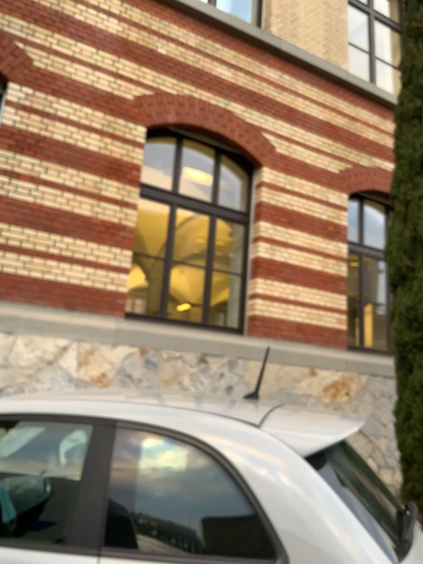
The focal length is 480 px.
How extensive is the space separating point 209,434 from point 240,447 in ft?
0.35

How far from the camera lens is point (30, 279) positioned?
476 centimetres

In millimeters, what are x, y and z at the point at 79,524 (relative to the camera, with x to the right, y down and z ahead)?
(-393, 744, 1431)

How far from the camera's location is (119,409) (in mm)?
1613

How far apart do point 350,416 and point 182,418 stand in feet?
1.91

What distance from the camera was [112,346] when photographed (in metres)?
4.97

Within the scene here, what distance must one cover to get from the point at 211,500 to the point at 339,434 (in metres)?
0.88

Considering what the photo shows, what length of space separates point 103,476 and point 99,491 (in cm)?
5

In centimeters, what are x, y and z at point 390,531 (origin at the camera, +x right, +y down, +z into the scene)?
(57, 81, 152)

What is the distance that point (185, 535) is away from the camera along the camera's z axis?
2168 mm

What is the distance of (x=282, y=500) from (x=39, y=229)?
167 inches

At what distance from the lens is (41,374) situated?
4.55 metres

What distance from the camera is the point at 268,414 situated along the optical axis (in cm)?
161

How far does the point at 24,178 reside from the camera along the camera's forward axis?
4984 millimetres

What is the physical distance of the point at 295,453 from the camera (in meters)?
1.45

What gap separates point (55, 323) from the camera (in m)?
4.74

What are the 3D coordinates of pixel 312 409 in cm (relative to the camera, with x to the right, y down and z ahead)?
(36, 47, 168)
